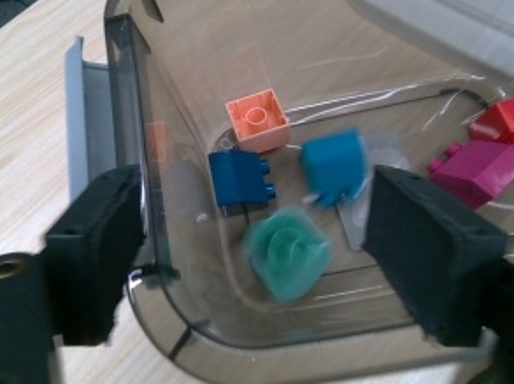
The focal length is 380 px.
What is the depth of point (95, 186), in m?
0.086
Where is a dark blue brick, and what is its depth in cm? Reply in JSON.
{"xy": [239, 181], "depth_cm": 21.3}
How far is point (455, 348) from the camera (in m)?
0.077
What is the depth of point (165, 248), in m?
0.118
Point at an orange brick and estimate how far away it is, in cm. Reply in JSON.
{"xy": [257, 120], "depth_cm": 23.7}
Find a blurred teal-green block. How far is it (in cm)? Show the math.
Pixel: (286, 255)
Edges: (262, 219), (313, 284)
Span in pixels = sqrt((313 - 262)^2 + (284 - 219)^2) = 83 px
Actual span: about 4.6 cm
Depth = focal length * actual span / span in pixels = 380 * 4.6 / 83 = 21.1 cm
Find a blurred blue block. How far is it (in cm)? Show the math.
Pixel: (334, 163)
Edges: (328, 135), (345, 202)
Span in pixels = sqrt((345 - 328)^2 + (202 - 135)^2) = 69 px
Actual span: about 4.2 cm
Depth = focal length * actual span / span in pixels = 380 * 4.2 / 69 = 23.1 cm
